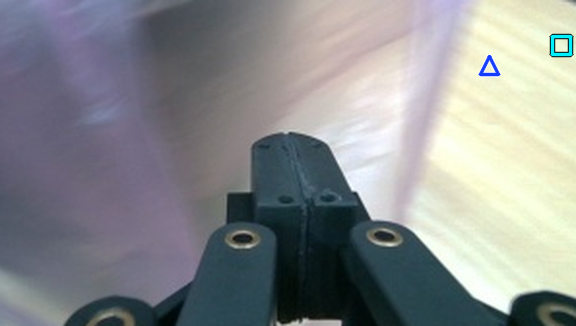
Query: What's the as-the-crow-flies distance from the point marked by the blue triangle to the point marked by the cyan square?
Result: 3 inches
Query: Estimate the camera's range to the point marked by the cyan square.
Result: 17 inches
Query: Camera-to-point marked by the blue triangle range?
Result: 15 inches
